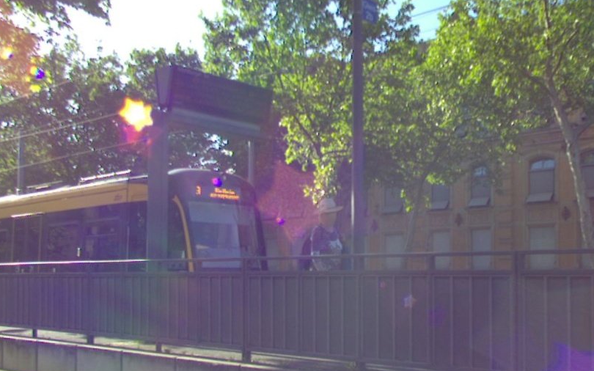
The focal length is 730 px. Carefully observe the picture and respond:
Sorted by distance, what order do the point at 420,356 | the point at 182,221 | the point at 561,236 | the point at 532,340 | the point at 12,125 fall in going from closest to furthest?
the point at 532,340 < the point at 420,356 < the point at 182,221 < the point at 561,236 < the point at 12,125

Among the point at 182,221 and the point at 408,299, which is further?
the point at 182,221

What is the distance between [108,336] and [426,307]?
4.52 meters

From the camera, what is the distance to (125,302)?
27.1 feet

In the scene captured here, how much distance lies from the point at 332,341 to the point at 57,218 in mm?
12810

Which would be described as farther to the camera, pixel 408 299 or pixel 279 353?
pixel 279 353

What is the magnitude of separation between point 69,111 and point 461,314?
62180 millimetres

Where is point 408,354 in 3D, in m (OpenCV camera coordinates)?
(0.85, 1.24, 5.42)

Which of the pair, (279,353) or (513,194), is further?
(513,194)

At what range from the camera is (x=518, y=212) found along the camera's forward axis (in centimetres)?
4351

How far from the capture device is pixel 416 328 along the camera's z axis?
5.43 meters

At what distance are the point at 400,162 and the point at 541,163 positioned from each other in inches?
526

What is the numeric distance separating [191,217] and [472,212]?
33060mm

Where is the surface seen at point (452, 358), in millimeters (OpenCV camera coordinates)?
(1124, 1207, 5137)

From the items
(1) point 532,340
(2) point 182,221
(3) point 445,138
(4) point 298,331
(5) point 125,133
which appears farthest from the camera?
(5) point 125,133

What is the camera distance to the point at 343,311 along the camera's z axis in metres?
5.94

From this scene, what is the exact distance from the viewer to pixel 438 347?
17.3ft

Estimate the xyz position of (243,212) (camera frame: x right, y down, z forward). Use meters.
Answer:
(-1.16, 0.57, 16.03)

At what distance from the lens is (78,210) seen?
54.8 feet

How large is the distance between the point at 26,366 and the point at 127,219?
19.8 feet

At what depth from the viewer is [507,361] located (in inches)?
190

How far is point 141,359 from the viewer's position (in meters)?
7.74

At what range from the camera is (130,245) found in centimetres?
1502
